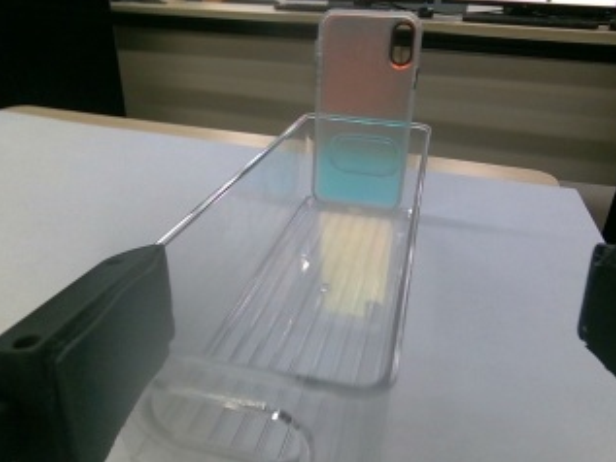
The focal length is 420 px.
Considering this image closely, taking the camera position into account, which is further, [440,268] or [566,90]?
[566,90]

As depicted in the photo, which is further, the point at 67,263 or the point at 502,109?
the point at 502,109

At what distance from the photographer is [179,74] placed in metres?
1.604

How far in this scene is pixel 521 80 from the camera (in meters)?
1.309

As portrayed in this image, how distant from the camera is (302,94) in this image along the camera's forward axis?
1.515m

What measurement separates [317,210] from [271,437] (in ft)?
0.654

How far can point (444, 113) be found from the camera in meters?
1.434

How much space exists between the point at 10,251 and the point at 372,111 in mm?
272

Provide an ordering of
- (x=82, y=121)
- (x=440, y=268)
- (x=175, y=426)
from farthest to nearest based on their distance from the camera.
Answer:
1. (x=82, y=121)
2. (x=440, y=268)
3. (x=175, y=426)

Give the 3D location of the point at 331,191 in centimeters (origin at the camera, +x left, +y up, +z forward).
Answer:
(-2.0, 3.3, 35.3)

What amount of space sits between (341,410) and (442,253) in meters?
0.204

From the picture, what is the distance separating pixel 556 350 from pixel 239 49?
1.506m

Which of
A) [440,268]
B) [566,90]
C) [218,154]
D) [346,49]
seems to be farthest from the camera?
[566,90]

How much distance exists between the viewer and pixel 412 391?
7.79 inches

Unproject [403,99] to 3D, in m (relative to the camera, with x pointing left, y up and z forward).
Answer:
(-0.071, 0.097, 0.309)

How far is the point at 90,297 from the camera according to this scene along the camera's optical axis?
0.226ft

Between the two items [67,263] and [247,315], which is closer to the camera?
[247,315]

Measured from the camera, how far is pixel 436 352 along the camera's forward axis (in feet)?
0.717

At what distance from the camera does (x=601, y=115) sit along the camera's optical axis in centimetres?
128.9

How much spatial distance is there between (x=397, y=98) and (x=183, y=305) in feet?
0.703

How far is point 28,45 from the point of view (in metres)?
1.090

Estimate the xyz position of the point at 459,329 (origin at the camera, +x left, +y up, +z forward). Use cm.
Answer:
(-8.6, -5.6, 23.3)

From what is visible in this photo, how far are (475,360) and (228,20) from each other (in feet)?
3.777
